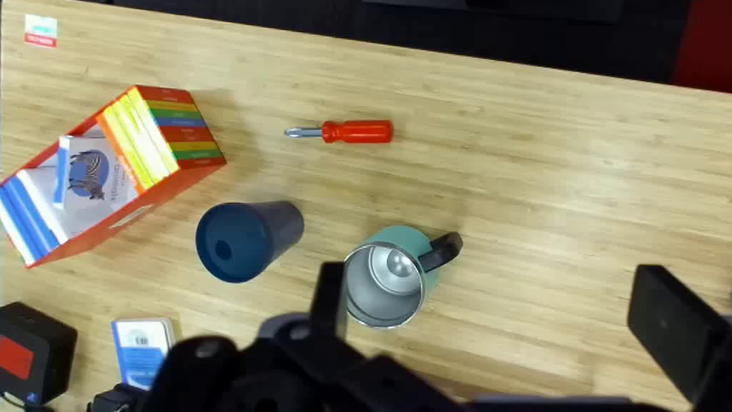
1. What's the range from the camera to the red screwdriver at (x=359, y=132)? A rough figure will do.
about 600 millimeters
